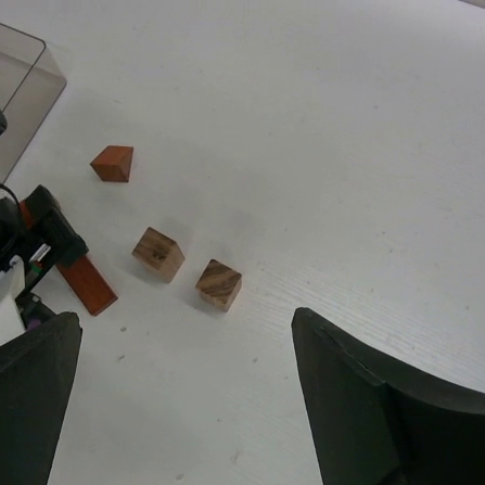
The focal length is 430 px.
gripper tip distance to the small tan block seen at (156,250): 22.9 cm.
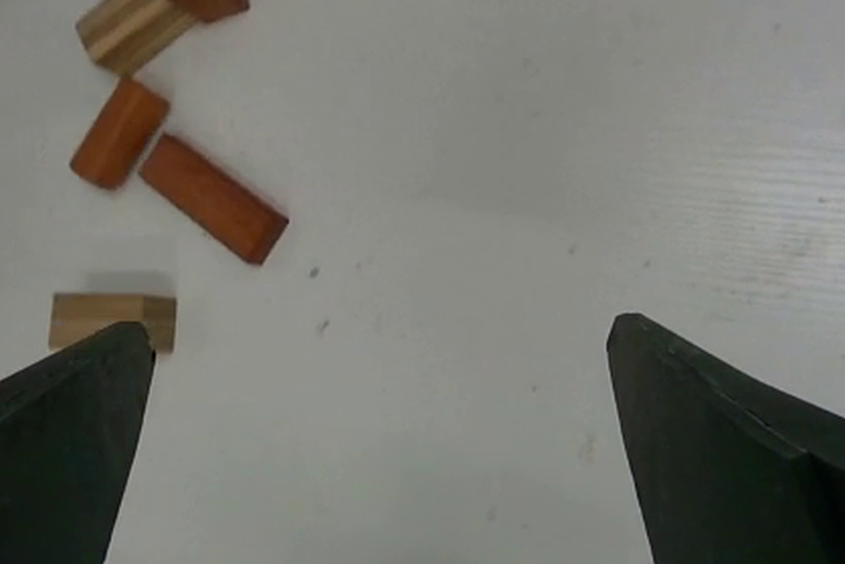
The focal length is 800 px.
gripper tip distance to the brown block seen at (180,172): 30.2 cm.
